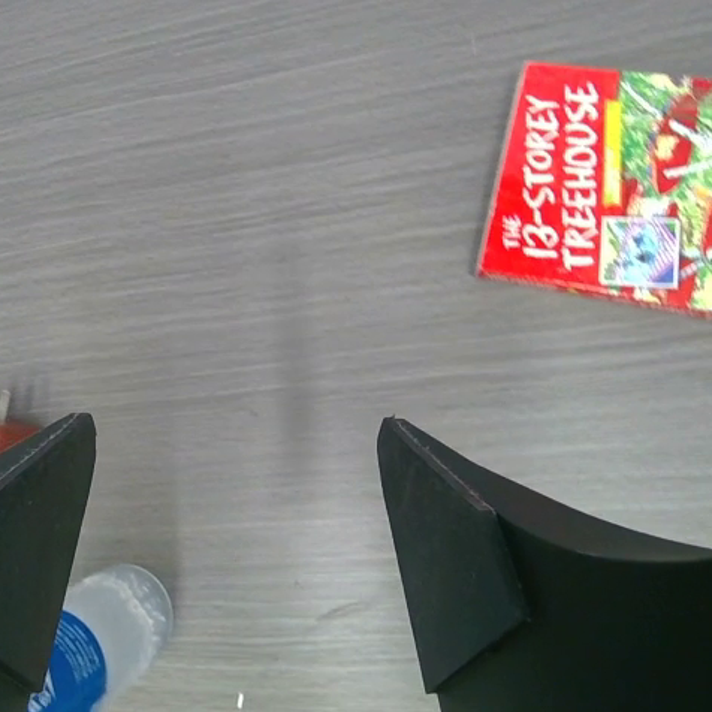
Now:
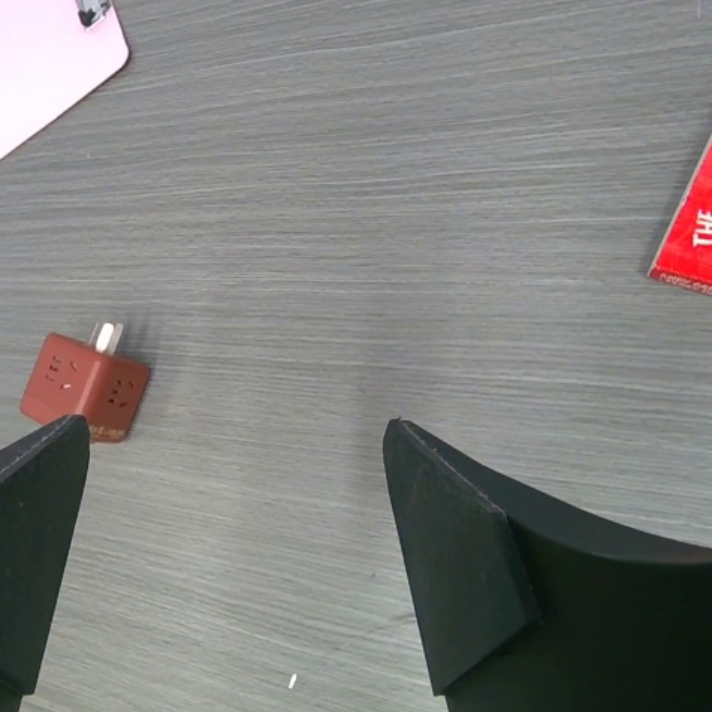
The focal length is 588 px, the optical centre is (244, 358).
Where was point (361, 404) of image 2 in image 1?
[256, 427]
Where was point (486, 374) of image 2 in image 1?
[362, 381]
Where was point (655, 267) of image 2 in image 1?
[480, 268]
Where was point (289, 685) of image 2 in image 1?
[238, 705]
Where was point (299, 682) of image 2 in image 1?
[247, 700]
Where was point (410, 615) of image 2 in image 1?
[337, 611]
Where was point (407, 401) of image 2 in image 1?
[299, 417]
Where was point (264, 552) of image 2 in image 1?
[191, 585]
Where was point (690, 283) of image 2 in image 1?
[508, 278]
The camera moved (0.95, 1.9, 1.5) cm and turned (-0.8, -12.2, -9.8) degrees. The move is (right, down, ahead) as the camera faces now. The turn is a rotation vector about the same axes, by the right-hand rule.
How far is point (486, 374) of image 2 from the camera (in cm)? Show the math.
In image 1: (362, 381)
Lens distortion: small
Without the rotation = (362, 381) rotated by (0.8, 12.2, 9.8) degrees = (494, 406)
Shift in y = 406 − 374 = 32 px
Pixels from centre = 406 − 358 = 48 px
Depth = (focal length × move down − pixels from centre × move ahead) / shift = (588 × 1.9 − 48 × 1.5) / 32 = (1117.2 − 72) / 32 = 1045.2 / 32 = 32.7 cm
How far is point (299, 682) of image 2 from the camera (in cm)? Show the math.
In image 1: (247, 700)
Lens distortion: small
Without the rotation = (247, 700) rotated by (0.8, 12.2, 9.8) degrees = (314, 700)
Shift in y = 700 − 682 = 18 px
Pixels from centre = 700 − 358 = 342 px
Depth = (focal length × move down − pixels from centre × move ahead) / shift = (588 × 1.9 − 342 × 1.5) / 18 = (1117.2 − 513) / 18 = 604.2 / 18 = 33.6 cm
